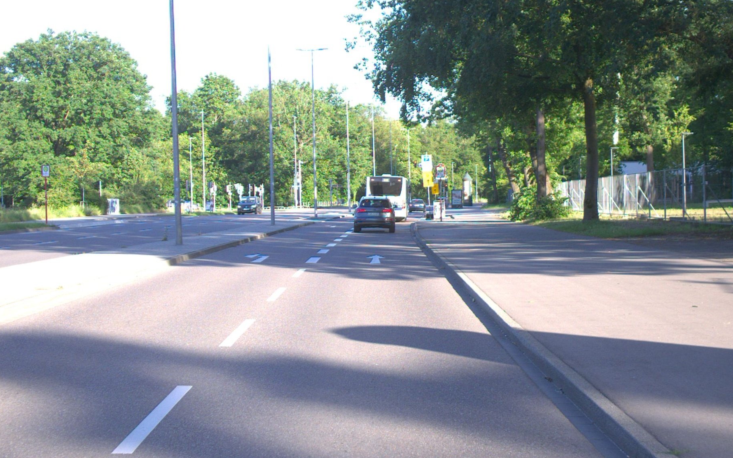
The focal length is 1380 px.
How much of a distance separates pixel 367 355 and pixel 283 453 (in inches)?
205

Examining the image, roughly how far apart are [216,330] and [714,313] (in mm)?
5721

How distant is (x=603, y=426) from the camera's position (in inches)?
372

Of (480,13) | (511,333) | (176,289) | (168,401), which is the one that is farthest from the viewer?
(480,13)

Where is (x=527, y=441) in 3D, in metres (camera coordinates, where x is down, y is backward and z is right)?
(1.35, -8.79, 1.02)

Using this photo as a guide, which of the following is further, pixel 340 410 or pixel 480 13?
pixel 480 13

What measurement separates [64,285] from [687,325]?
10316 millimetres

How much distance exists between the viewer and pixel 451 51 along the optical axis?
49228 mm

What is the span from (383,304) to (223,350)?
5.71 meters

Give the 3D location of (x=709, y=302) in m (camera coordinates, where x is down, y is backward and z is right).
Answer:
(0.91, -17.19, 4.27)

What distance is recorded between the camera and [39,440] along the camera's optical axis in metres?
8.68

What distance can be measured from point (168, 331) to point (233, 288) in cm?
699

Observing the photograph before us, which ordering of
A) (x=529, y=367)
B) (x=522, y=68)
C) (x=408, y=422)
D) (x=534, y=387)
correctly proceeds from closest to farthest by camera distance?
(x=408, y=422)
(x=534, y=387)
(x=529, y=367)
(x=522, y=68)

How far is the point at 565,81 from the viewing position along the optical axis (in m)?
50.8

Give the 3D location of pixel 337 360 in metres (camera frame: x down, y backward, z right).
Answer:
(1.25, -13.17, -0.28)

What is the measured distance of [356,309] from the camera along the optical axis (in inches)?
734

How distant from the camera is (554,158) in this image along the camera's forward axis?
203ft

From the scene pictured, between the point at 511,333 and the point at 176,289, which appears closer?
the point at 511,333

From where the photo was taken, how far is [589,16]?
4083cm

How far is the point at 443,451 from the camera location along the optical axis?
8.49 meters

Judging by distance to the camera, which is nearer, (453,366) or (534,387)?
(534,387)

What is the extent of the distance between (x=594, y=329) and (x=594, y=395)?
450cm

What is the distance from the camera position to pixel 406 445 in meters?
8.61
